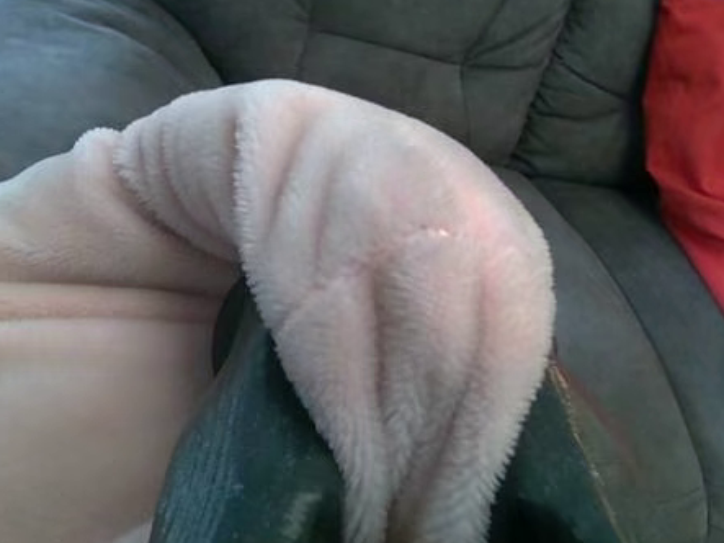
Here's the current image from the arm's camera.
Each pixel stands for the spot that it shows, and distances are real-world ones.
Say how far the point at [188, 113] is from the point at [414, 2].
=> 79.4 cm
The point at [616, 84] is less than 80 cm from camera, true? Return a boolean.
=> false
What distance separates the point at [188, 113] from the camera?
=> 9.2 cm
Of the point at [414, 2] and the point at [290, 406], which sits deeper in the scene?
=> the point at [414, 2]
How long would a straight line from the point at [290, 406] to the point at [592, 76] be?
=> 101.2 cm
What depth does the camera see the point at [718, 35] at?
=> 93.1 cm
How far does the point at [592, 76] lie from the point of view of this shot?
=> 96.5 cm
